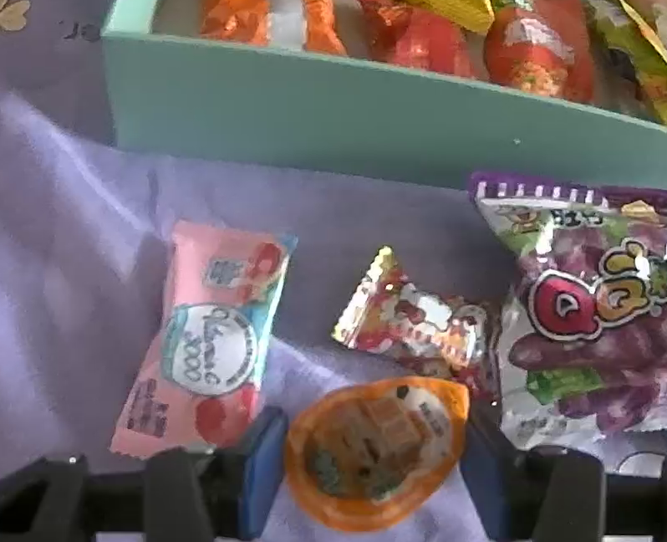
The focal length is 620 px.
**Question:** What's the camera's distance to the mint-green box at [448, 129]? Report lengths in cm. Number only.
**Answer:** 20.7

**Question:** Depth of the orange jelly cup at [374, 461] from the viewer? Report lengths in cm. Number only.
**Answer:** 13.4

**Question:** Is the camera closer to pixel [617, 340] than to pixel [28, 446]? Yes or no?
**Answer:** No

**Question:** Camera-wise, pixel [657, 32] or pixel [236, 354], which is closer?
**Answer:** pixel [236, 354]

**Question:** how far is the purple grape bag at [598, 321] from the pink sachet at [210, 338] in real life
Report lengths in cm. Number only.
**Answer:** 12.9

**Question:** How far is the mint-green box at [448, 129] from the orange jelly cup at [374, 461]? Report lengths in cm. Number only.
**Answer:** 12.0

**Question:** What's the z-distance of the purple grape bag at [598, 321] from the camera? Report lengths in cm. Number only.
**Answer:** 20.0

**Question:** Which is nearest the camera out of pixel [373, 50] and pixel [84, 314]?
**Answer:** pixel [84, 314]

